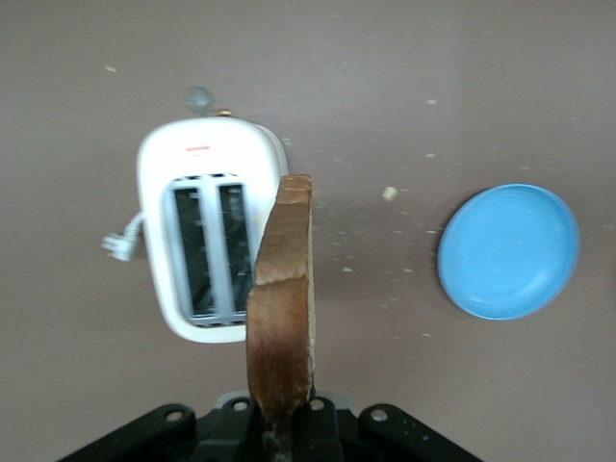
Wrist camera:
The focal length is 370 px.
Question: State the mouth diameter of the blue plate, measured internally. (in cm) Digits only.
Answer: 19

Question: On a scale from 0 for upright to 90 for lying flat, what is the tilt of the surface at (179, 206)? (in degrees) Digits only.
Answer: 64

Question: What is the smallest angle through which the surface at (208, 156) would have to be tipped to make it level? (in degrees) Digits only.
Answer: 5

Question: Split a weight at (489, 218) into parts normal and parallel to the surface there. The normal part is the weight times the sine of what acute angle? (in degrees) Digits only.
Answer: 86

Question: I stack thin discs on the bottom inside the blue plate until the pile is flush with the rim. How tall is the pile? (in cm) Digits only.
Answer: 2

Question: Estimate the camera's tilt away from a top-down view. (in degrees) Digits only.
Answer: 13

